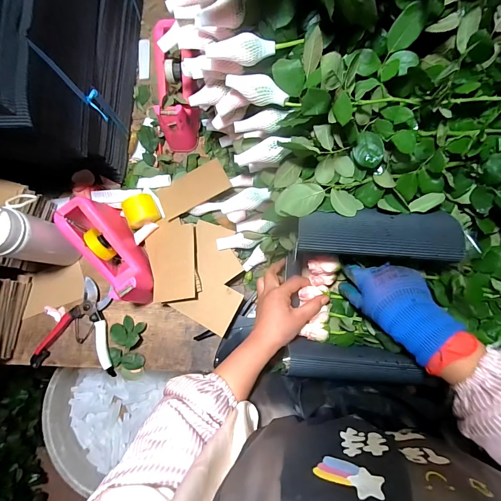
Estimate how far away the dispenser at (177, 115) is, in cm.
55.9
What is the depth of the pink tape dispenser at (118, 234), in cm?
54.4
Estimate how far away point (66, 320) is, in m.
0.56
